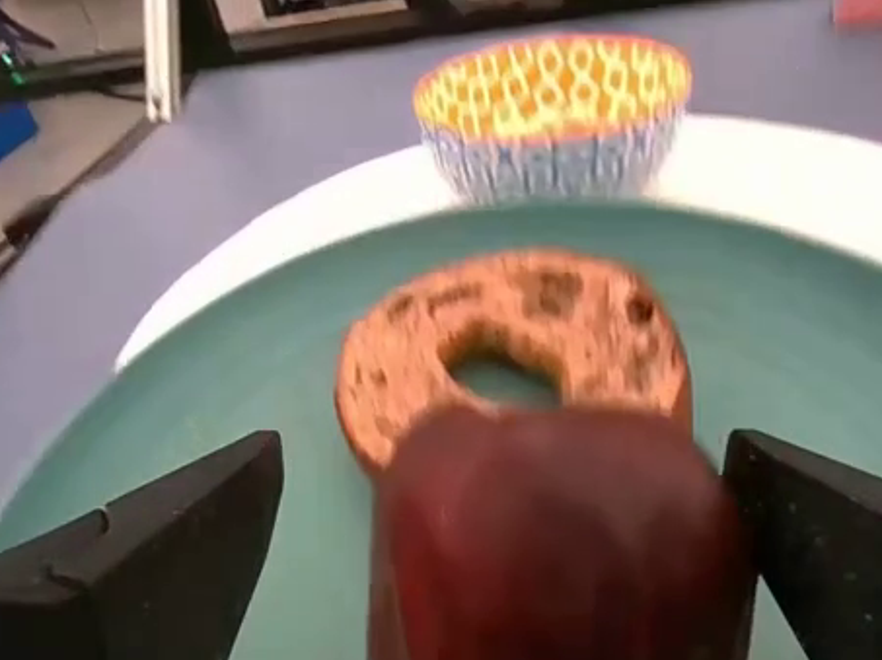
Give the two-axis move, ignoring depth, that centers the gripper on the green plate at (298,548). Answer: Pointing the fingers straight at the green plate at (298,548) calls for a shift of 4.9 cm to the left and 5.3 cm down.
In 3D, how far are the fingertips from the fruit at (555,548)? Answer: The distance separating the fruit at (555,548) from the fingertips is 2.8 cm.
Along the viewing direction, how far away is the green plate at (298,548)? Answer: The range from the camera to the green plate at (298,548) is 16.6 cm.
